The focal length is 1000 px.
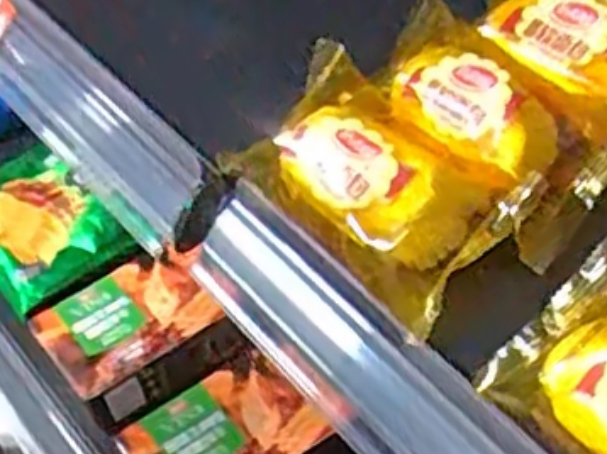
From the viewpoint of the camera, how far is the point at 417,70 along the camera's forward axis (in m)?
0.401

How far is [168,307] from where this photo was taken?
73.0 centimetres

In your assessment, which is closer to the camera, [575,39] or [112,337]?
[575,39]

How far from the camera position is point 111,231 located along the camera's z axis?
0.814 meters

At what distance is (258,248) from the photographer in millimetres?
420

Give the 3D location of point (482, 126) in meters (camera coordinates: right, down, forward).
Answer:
(0.068, -0.038, 0.376)

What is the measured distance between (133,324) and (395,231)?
397 mm

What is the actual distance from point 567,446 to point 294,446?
35.3cm

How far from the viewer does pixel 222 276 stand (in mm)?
430

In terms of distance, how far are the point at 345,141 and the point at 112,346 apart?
39.0 centimetres

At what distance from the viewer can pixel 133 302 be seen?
0.731 metres

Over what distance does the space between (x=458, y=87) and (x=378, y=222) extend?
0.069 m

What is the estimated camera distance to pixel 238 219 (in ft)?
1.383

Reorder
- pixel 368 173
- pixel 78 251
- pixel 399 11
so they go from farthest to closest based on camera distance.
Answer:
pixel 78 251 → pixel 399 11 → pixel 368 173

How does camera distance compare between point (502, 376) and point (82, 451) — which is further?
point (82, 451)

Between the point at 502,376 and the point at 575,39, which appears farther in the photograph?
the point at 575,39

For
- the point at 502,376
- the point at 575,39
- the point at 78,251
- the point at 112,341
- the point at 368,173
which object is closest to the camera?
the point at 502,376

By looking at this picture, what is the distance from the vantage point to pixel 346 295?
389 mm

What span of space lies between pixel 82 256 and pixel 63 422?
0.142 meters

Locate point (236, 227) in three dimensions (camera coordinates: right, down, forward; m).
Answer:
(-0.028, 0.001, 0.422)

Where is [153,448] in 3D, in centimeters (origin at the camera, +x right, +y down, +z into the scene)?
(-9.8, 14.5, 65.0)

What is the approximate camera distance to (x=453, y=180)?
1.204ft

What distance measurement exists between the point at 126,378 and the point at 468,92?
401 mm
